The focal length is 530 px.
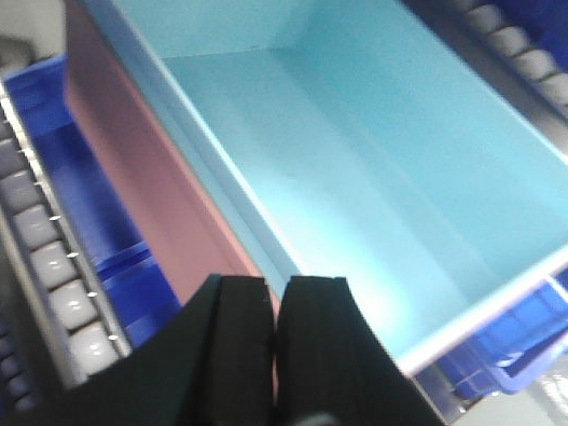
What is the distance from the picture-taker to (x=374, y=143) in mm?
435

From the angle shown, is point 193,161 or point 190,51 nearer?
point 193,161

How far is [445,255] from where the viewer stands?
38.9 centimetres

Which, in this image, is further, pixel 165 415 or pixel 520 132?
pixel 520 132

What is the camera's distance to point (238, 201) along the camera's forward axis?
247 mm

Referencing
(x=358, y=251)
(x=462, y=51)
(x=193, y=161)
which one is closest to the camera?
(x=193, y=161)

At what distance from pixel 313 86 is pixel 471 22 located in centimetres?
18.3

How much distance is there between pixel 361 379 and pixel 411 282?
0.300 metres

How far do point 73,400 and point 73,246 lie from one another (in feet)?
1.119

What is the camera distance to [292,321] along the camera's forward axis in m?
0.098

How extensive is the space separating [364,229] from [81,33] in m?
0.229

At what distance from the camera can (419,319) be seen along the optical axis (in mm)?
374

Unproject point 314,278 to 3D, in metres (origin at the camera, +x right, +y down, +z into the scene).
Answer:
(0.006, 0.014, 0.113)

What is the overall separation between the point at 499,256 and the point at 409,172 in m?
0.091

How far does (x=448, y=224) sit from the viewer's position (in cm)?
40.2

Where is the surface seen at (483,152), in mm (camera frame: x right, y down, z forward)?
(137, -42, 371)

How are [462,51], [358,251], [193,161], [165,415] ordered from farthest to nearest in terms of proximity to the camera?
[462,51]
[358,251]
[193,161]
[165,415]

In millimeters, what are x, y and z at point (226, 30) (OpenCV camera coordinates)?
(-46, -148, 428)

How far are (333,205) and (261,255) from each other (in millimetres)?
156

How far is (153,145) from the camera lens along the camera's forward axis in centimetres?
29.3

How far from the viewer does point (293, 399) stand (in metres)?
0.079

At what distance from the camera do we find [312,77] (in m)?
0.463
